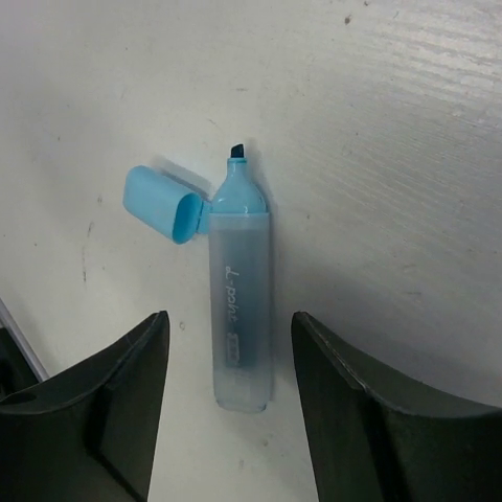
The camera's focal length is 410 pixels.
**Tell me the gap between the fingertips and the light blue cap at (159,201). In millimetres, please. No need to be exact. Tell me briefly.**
I'd put it at 56 mm.

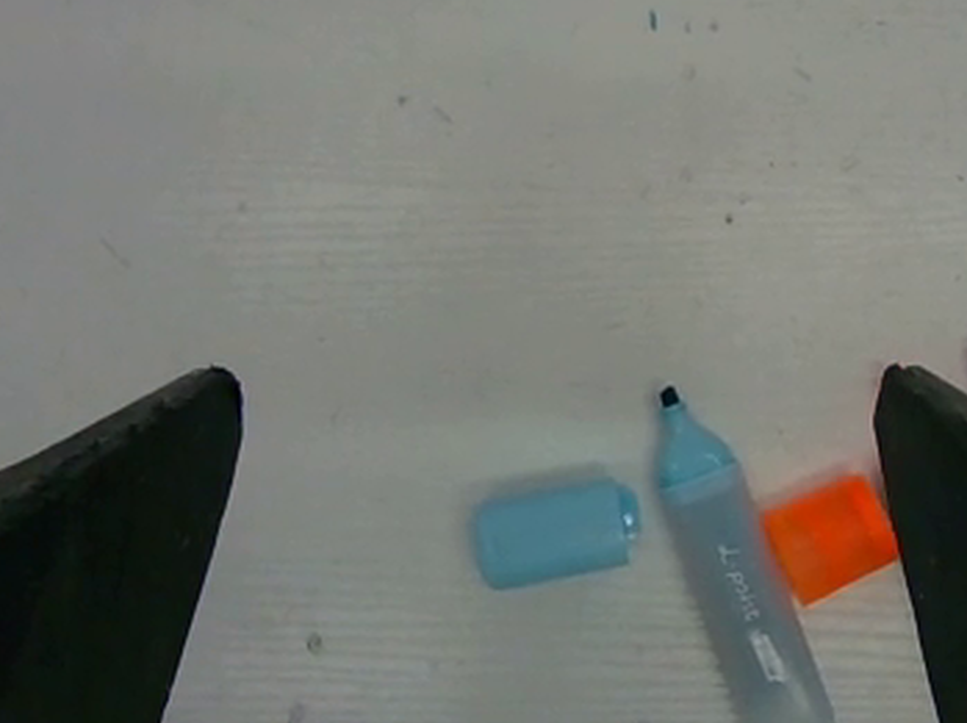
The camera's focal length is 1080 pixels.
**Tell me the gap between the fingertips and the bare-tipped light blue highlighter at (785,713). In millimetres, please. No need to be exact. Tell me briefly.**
I'd put it at 181 mm.

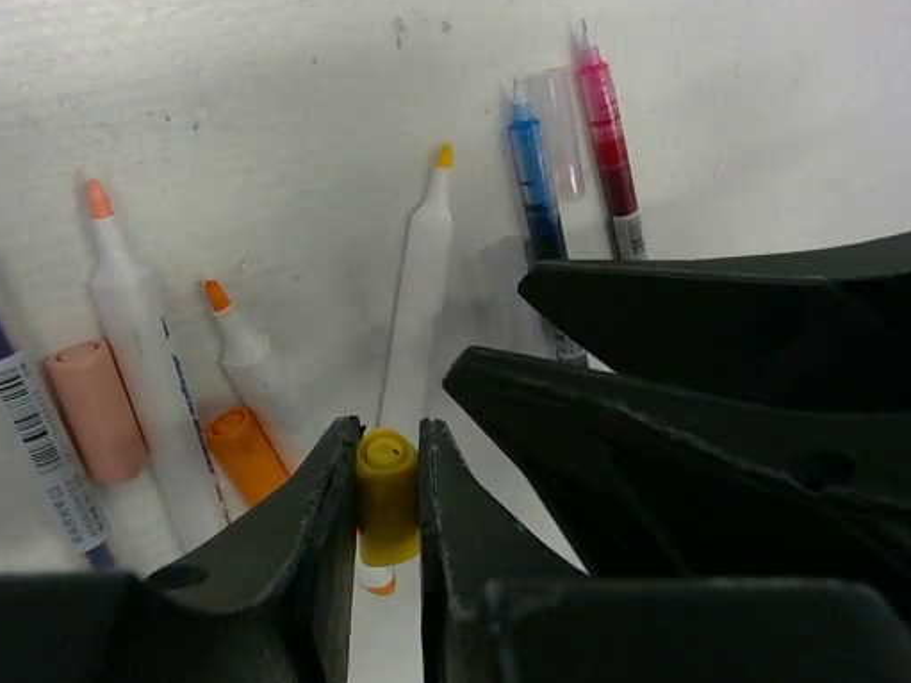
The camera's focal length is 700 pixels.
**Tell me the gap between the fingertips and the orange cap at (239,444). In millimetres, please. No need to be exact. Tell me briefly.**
I'd put it at 48 mm.

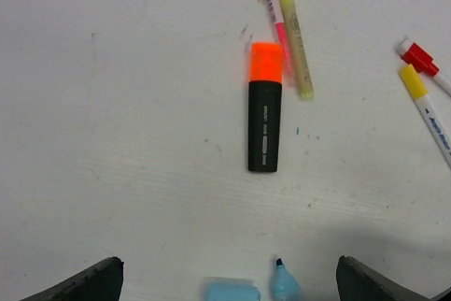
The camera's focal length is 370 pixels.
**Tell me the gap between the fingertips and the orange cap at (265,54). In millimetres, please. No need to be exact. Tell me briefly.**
I'd put it at 206 mm.

